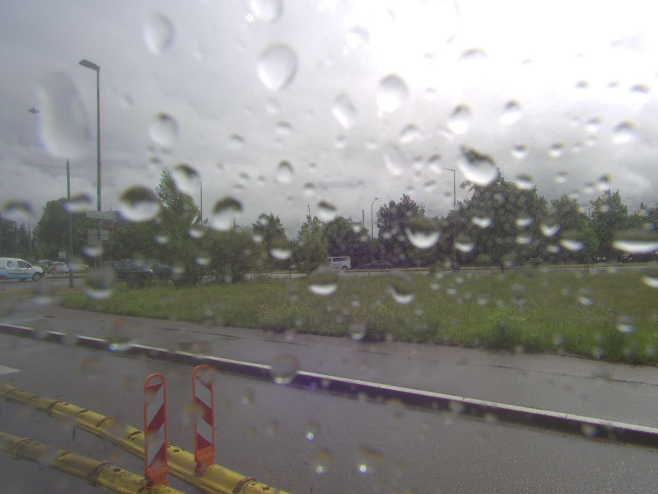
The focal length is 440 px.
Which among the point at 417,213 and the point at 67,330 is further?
the point at 417,213

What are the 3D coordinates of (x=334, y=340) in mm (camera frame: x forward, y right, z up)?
(7728, 108, -1595)

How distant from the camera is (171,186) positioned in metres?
24.0

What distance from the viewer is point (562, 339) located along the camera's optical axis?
6.51 meters

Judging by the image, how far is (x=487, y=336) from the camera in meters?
6.99

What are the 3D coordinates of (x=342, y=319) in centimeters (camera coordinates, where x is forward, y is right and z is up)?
(941, 31, -151)

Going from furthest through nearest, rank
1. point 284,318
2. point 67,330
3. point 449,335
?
1. point 67,330
2. point 284,318
3. point 449,335

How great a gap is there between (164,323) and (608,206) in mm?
83827

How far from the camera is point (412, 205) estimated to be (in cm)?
6489

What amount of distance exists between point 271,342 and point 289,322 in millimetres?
574

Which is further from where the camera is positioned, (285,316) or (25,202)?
(25,202)

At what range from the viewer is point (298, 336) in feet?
27.9

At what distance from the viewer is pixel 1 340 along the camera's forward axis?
9552 mm

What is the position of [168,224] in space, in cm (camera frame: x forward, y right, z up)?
(2263, -795, 105)

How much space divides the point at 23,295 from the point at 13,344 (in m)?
14.5

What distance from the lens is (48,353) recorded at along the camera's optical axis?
817 cm

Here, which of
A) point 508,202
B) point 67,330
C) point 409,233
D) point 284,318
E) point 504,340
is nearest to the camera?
point 504,340

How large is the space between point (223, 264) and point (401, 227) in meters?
44.8

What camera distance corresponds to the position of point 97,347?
864 centimetres

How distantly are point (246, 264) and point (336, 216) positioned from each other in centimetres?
4050

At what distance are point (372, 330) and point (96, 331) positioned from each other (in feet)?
20.1

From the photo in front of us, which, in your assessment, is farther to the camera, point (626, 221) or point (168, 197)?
point (626, 221)

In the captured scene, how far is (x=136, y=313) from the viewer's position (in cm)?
1210
